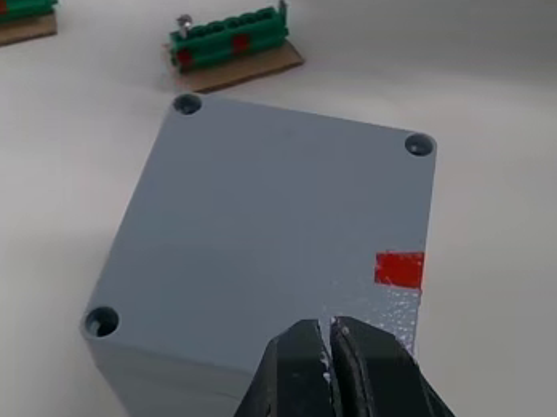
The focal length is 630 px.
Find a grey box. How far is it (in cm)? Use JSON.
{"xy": [263, 213], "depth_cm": 14.7}
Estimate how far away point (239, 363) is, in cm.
12.8
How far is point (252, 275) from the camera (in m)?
0.138
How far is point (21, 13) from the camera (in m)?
0.247
